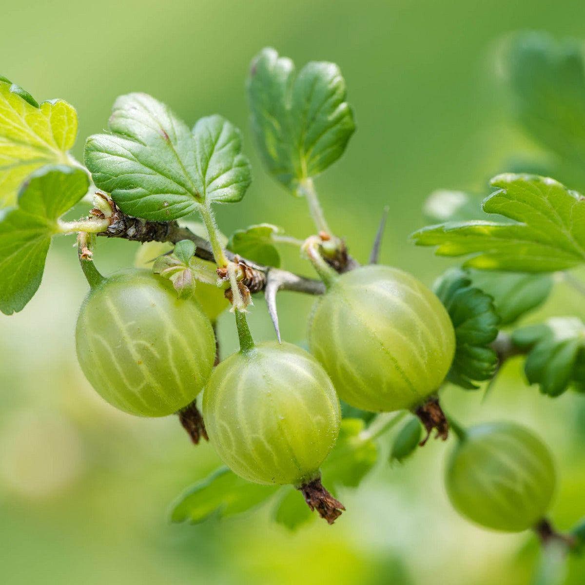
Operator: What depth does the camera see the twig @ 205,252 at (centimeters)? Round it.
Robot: 15 centimeters
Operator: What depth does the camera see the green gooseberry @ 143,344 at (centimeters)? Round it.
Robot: 14 centimeters
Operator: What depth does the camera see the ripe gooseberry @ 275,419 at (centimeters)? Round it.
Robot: 13 centimeters
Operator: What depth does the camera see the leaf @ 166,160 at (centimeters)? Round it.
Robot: 15 centimeters
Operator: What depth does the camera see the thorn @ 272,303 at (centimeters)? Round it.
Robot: 14 centimeters
